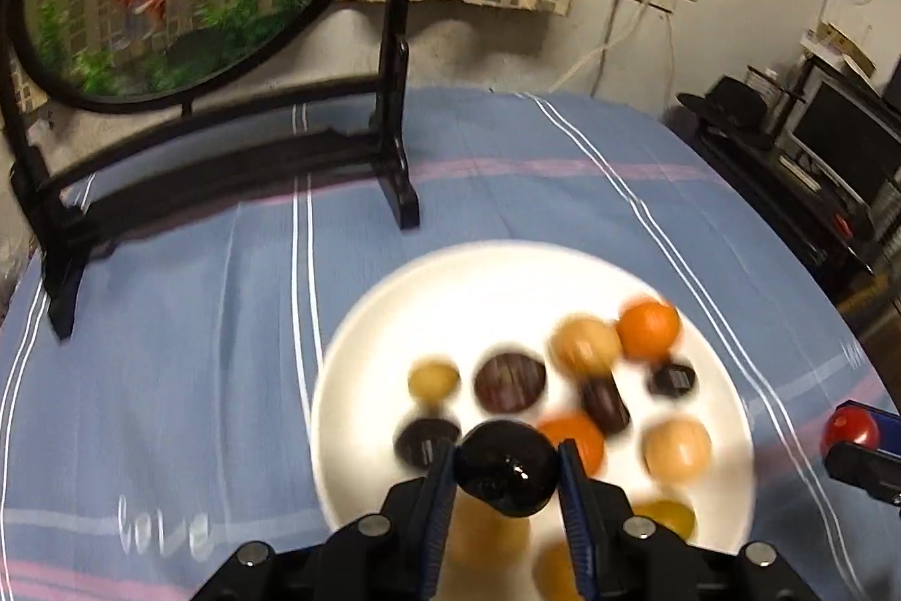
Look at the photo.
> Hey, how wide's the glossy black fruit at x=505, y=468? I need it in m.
0.030
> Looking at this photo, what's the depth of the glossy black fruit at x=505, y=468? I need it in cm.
10.8
